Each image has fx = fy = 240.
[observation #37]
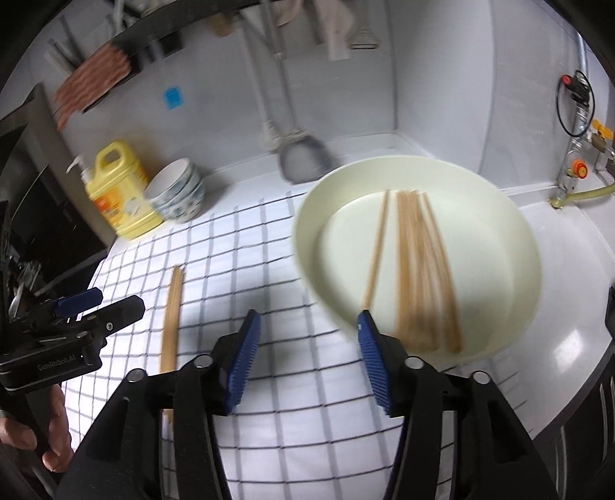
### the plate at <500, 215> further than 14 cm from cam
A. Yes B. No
A

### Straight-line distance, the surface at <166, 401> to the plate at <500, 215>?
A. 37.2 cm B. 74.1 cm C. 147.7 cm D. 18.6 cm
A

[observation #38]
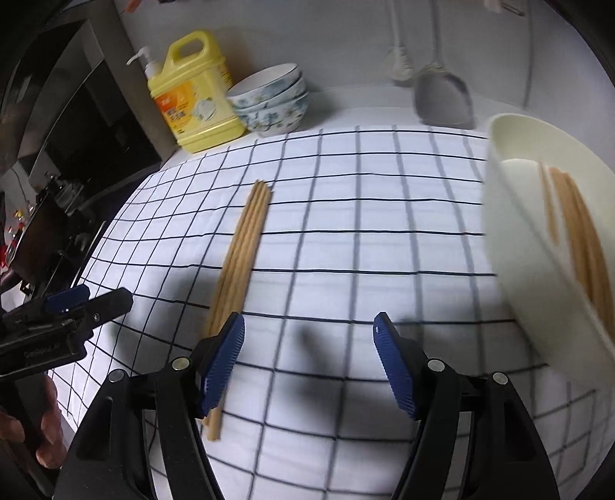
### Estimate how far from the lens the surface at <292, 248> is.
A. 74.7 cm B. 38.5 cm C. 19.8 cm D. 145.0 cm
C

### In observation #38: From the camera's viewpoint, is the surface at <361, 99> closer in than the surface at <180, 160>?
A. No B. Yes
B

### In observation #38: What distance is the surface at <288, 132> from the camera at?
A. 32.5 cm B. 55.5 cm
A

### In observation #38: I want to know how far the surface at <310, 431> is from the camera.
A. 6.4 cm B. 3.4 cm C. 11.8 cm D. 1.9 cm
C

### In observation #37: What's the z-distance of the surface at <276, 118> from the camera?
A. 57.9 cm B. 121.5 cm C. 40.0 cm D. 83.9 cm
C

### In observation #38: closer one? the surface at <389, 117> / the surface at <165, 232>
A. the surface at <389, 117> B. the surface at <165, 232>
B

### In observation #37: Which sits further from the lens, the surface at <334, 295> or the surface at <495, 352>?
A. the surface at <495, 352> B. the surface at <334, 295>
B

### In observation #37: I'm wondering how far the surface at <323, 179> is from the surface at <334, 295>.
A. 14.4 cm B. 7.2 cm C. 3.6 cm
A

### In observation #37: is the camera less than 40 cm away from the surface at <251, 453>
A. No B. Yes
B

